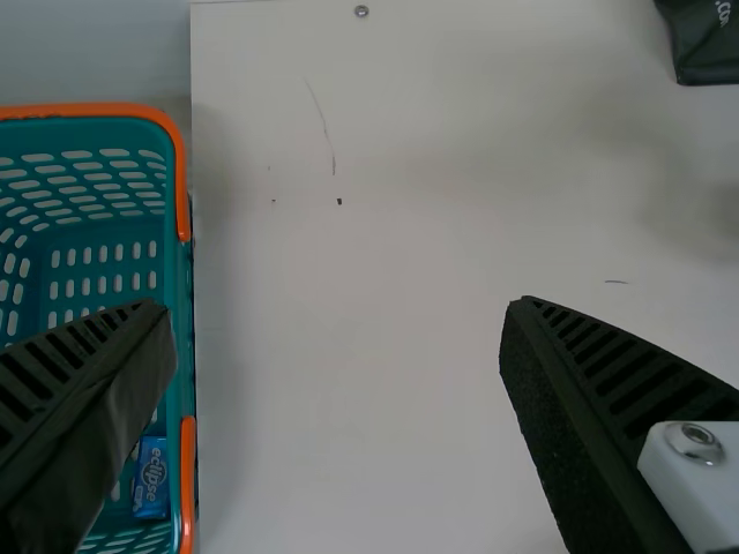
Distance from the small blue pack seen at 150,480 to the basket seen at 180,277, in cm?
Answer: 24.7 centimeters
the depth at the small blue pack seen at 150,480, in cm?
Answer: 44.0 centimeters
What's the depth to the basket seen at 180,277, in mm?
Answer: 324 millimeters
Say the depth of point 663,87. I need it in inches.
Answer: 17.8 inches
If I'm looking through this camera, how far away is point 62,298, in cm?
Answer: 50.4 centimeters
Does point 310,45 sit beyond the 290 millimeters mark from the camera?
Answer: yes
